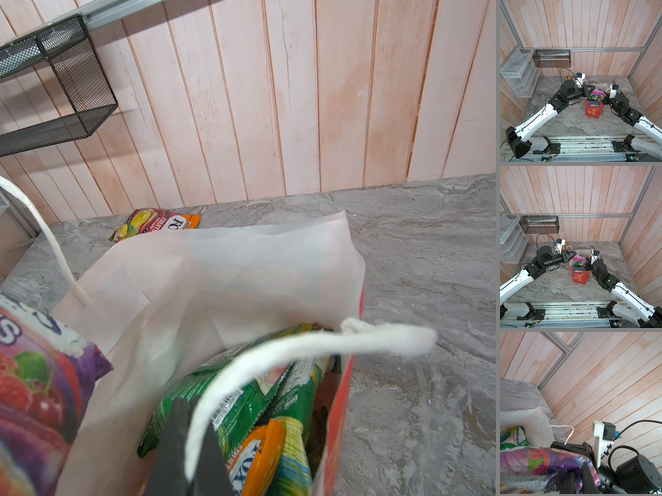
The distance from the camera to pixel (459,330) is 40 cm.
The camera depth at pixel (411,196) is 56 cm.
Looking at pixel (240,361) and pixel (474,311), the camera sits closer to pixel (240,361).
The z-distance from the camera to pixel (470,392) is 36 cm.
